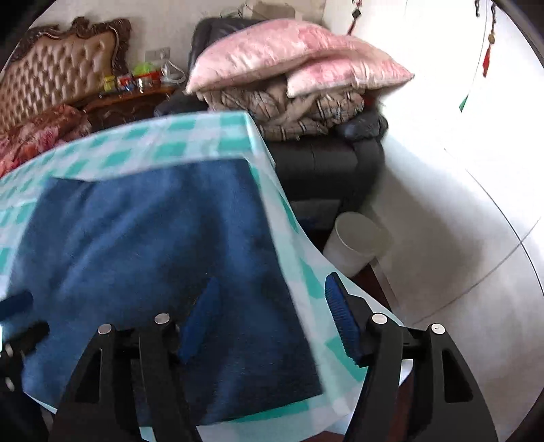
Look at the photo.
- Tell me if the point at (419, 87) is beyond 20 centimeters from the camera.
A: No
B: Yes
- B
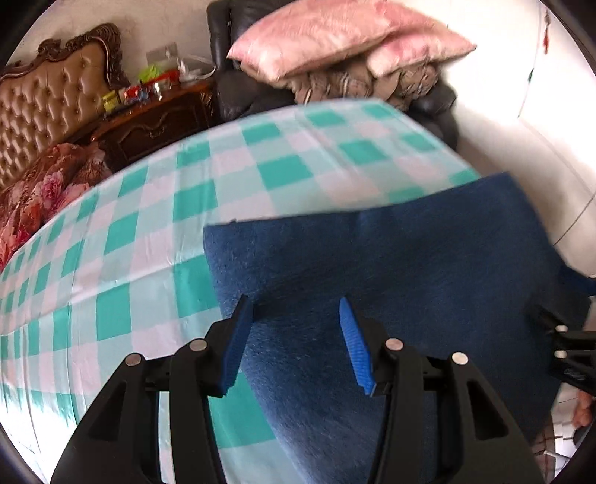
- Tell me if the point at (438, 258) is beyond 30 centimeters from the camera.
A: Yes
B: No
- B
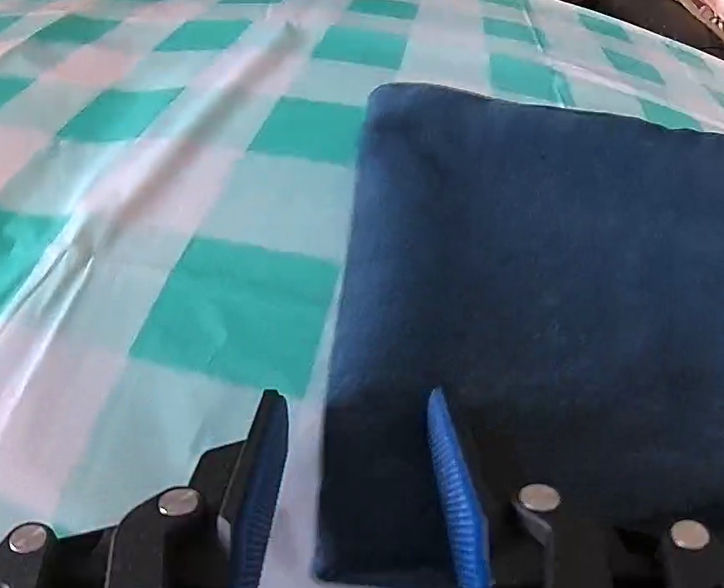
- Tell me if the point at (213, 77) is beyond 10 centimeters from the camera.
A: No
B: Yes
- B
